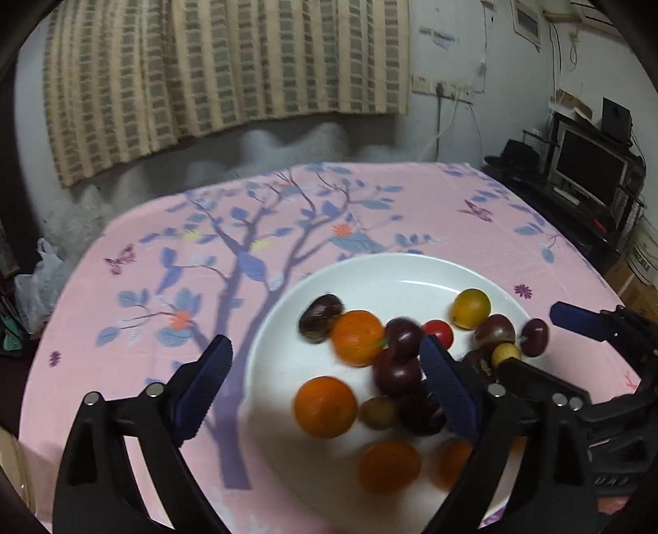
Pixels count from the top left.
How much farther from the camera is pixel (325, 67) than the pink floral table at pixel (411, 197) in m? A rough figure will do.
0.24 metres

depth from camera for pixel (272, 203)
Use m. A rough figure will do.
0.40 metres

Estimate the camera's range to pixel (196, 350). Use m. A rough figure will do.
0.21 metres

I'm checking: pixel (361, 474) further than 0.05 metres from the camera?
Yes

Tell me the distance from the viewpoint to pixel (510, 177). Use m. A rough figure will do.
0.87 metres

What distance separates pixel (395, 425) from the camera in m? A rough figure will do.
0.15 metres

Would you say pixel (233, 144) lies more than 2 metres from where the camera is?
No

